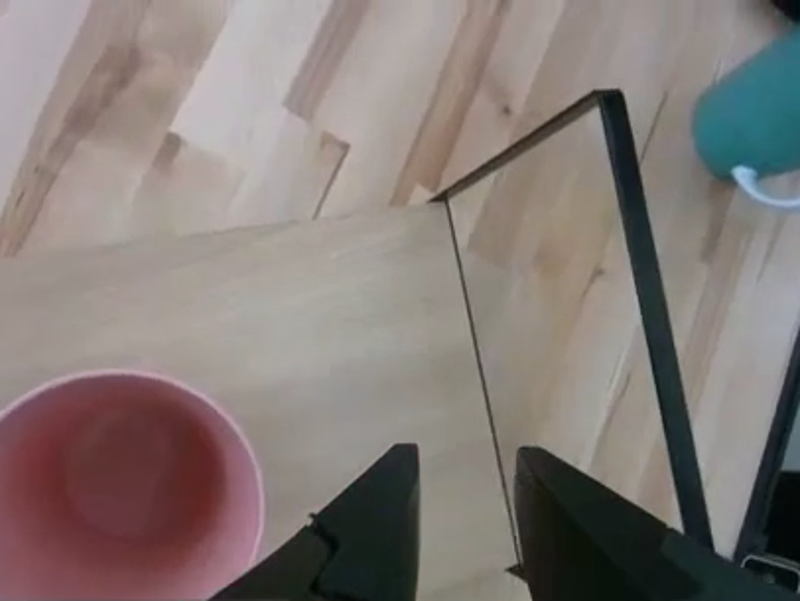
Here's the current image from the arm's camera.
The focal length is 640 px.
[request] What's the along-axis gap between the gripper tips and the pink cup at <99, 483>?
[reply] 14.0 cm
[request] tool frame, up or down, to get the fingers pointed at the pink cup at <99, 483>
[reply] down
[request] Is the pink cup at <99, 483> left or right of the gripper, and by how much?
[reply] left: 14.4 cm
